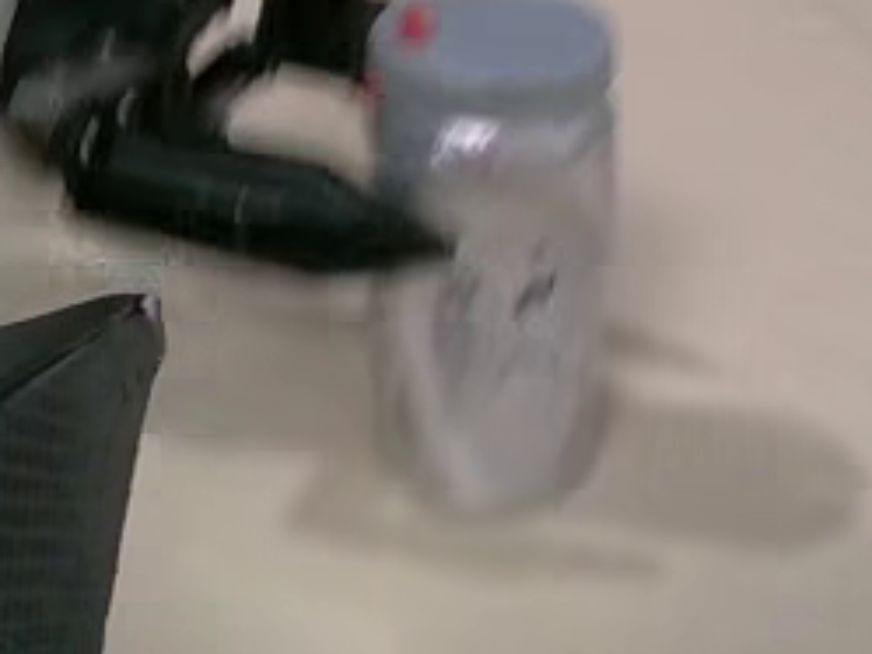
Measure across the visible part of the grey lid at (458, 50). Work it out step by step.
Physical span ~ 4.9 cm
Endpoints: (369, 50), (614, 50)
Span in pixels = 614 - 369 = 245 px
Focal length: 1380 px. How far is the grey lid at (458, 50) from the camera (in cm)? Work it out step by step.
Distance from the camera = focal length * physical span / span in pixels = 1380 * 4.9 / 245 = 27.6 cm
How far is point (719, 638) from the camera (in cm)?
27.5
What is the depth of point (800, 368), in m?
0.355
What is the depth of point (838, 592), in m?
0.287
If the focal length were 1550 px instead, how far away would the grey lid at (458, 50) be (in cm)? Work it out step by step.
Distance from the camera = focal length * physical span / span in pixels = 1550 * 4.9 / 245 = 31.0 cm
